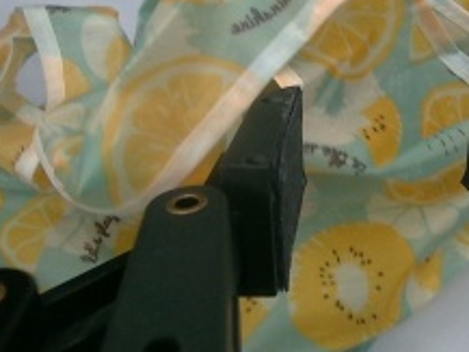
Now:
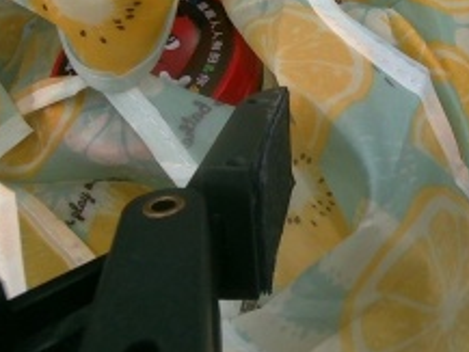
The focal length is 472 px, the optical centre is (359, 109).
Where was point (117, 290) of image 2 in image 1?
on the gripper
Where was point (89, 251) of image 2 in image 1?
hidden
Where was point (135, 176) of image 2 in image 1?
hidden
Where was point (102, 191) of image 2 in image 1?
hidden
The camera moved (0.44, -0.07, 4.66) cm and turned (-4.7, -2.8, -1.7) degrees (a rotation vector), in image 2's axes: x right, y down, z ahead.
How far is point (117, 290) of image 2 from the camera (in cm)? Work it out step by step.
Match in image 1: it moves with the camera, so can't triangulate
Estimated depth ~ 5.2 cm
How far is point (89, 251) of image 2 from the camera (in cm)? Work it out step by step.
Match in image 1: hidden, so can't triangulate
Estimated depth ~ 12.5 cm
